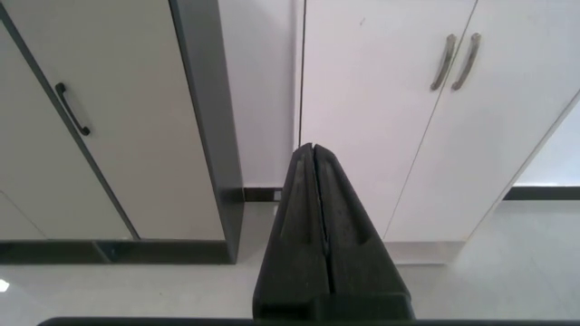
Find the distance between the surface at [35, 199] and the surface at [231, 124]. [meters] No need to be exact. Leave out the unit.
0.52
What's the camera depth reading for the surface at [45, 141] (meters)? No need to be exact. Leave out the unit.
0.61
Is the surface at [35, 199] out past 0.4 meters from the camera? (Y/N)
Y.
Is the surface at [535, 28] less than 0.19 meters away from where the picture was taken? (Y/N)
N.
